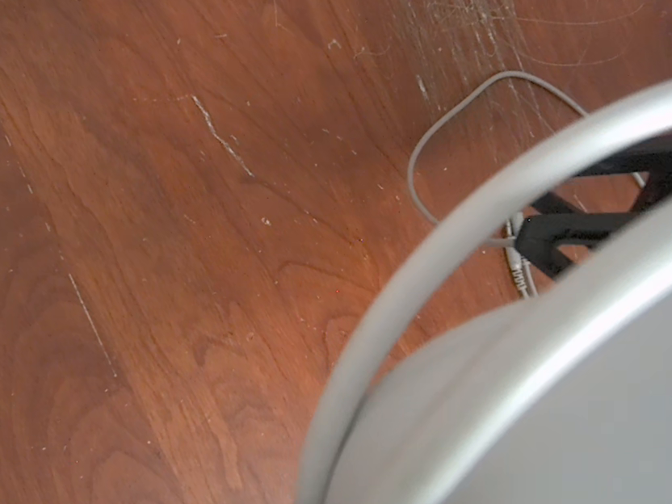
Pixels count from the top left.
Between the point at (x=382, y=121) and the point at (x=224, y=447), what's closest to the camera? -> The point at (x=224, y=447).
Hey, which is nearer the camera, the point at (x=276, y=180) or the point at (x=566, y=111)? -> The point at (x=276, y=180).
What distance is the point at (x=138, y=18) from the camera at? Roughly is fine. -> Approx. 0.29 m.
